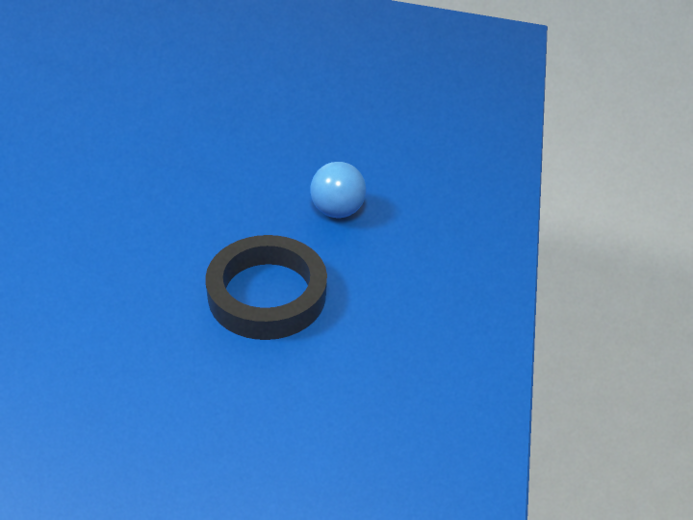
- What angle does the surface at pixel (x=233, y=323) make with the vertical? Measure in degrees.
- 0°
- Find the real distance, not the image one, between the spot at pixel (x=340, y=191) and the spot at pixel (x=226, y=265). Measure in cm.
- 13.4 centimeters
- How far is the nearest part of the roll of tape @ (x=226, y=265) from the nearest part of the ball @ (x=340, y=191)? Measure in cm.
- 5.5 centimeters
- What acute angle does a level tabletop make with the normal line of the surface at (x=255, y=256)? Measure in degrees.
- 0°
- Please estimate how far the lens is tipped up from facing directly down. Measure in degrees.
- 46°
